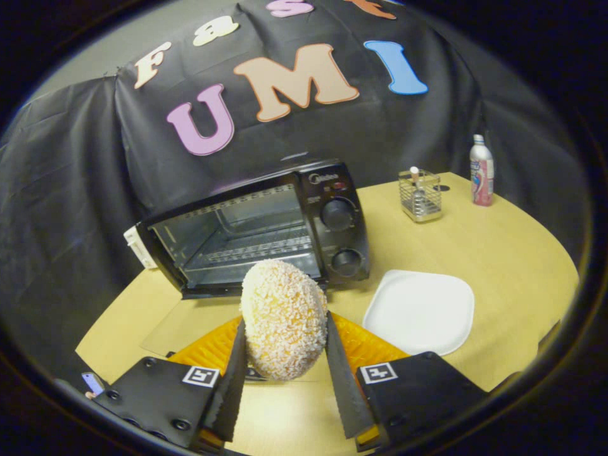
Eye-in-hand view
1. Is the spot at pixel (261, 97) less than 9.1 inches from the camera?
nope
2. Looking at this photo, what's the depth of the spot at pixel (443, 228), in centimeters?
It's 35 centimeters away.
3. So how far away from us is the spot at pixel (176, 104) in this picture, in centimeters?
Maybe 56 centimeters.
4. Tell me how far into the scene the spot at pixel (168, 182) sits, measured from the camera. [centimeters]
Roughly 74 centimeters from the viewpoint.
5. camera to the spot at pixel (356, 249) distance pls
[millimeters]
Its depth is about 246 millimeters.
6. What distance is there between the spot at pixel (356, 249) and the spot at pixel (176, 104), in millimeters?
approx 882 millimeters
